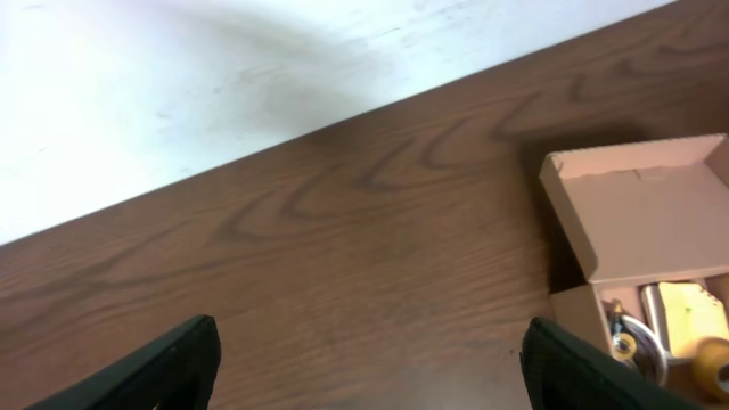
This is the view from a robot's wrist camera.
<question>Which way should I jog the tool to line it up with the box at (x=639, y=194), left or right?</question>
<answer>For the box at (x=639, y=194), it's right.</answer>
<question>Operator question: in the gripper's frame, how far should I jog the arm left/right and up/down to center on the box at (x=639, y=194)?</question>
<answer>You'd move 0.30 m right and 0.10 m down.</answer>
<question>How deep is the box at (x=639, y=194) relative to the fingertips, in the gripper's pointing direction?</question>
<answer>About 0.30 m, forward only.</answer>
